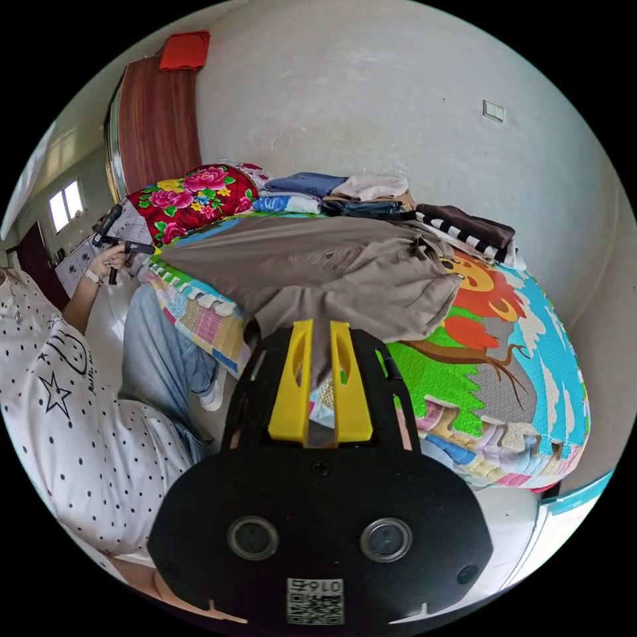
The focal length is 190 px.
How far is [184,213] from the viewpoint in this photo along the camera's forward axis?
2.415 feet

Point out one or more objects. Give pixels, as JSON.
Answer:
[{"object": "brown shirt", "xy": [318, 265]}]

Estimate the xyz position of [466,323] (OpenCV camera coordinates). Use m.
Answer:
(0.287, 0.001, 0.296)

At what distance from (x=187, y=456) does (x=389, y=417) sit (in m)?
0.452

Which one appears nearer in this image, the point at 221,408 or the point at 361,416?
the point at 361,416

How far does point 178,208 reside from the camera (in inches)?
28.33

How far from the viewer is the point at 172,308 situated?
17.83 inches

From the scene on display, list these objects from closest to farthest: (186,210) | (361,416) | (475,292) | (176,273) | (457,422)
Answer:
(361,416) < (457,422) < (475,292) < (176,273) < (186,210)

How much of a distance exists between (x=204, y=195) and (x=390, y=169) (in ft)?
3.633

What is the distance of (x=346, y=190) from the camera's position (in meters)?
0.740

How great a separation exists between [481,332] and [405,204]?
0.642 m

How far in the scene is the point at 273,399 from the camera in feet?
0.229

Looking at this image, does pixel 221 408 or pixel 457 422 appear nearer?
pixel 457 422

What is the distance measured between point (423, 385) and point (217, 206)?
1.234m

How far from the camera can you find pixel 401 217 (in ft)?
2.293

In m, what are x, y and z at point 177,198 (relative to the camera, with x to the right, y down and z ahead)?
(-0.802, -0.707, 0.745)

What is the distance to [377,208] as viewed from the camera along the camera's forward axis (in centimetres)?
70.1

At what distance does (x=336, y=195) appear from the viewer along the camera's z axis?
76.2 centimetres
